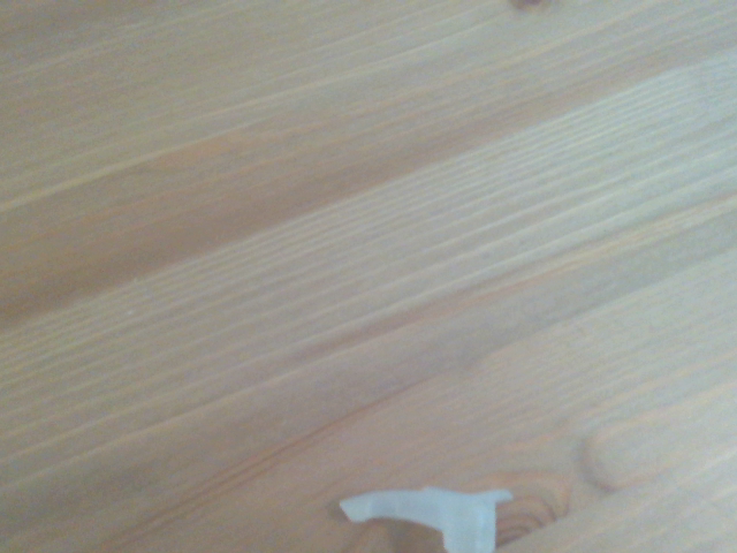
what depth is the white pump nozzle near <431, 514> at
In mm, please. Close to 184 millimeters.
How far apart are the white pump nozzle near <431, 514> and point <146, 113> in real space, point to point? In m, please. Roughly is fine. About 0.15 meters apart.
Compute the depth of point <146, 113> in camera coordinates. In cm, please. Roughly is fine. It's roughly 22 centimeters from the lens.
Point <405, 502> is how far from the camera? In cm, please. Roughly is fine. 18 centimeters or so.
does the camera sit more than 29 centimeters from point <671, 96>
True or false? False.
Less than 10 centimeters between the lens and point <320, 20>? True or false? False.
